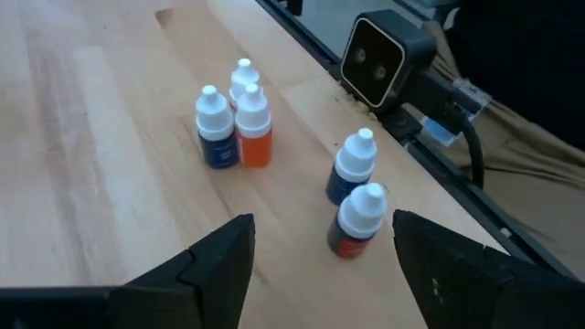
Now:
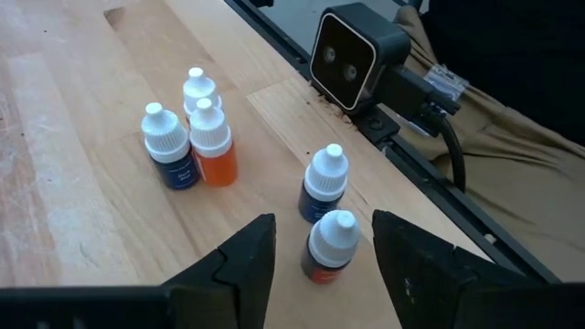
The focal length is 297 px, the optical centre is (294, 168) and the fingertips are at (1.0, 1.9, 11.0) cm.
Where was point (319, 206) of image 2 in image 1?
[347, 187]
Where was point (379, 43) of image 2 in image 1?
[408, 45]
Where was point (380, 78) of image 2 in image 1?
[407, 79]
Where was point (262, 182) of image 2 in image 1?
[293, 167]
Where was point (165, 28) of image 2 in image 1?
[209, 28]
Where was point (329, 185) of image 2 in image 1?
[359, 166]
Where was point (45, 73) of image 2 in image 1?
[103, 63]
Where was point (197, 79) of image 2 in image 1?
[245, 68]
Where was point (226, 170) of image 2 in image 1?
[263, 152]
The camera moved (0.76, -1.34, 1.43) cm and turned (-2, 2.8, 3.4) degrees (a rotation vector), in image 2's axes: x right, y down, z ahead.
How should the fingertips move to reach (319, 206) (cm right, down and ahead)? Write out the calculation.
Same point in image 1: (347, 187)
Lens distortion: small
Corrected for the turn = (347, 187) rotated by (2, -2.8, -3.4) degrees = (333, 174)
Disparity in y = 174 - 206 = -32 px
Pixels from centre = 174 - 168 = 6 px
Depth = (focal length * move down - pixels from centre * move ahead) / disparity = (297 * (-1.34) - 6 * 1.43) / (-32) = (-397.98 - 8.58) / (-32) = -406.56 / (-32) = 12.7 cm
Right of the camera = (x - centre x) * depth / focal length = (319 - 294) * 12.7 / 297 = 1.1 cm
Down from the camera = (y - centre y) * depth / focal length = (206 - 168) * 12.7 / 297 = 1.6 cm
Offset = (right, down, depth) - fingertips = (1.1, 1.6, 12.7) - (1.0, 1.9, 11.0) = (0.1, -0.3, 1.7) cm
If I closed now, would that point be between the fingertips? no
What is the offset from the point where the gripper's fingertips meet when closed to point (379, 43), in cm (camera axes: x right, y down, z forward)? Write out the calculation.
Same point in image 1: (408, 45)
Lens distortion: small
Corrected for the turn = (408, 45) rotated by (2, -2.8, -3.4) degrees = (386, 29)
Disparity in y = 29 - 43 = -14 px
Pixels from centre = 29 - 168 = -139 px
Depth = (focal length * move down - pixels from centre * move ahead) / disparity = (297 * (-1.34) - (-139) * 1.43) / (-14) = (-397.98 - (-198.77)) / (-14) = -199.21 / (-14) = 14.2 cm
Right of the camera = (x - centre x) * depth / focal length = (379 - 294) * 14.2 / 297 = 4.1 cm
Down from the camera = (y - centre y) * depth / focal length = (43 - 168) * 14.2 / 297 = -6.0 cm
Offset = (right, down, depth) - fingertips = (4.1, -6.0, 14.2) - (1.0, 1.9, 11.0) = (3.1, -7.9, 3.2) cm
If I closed now, would that point be between the fingertips? no
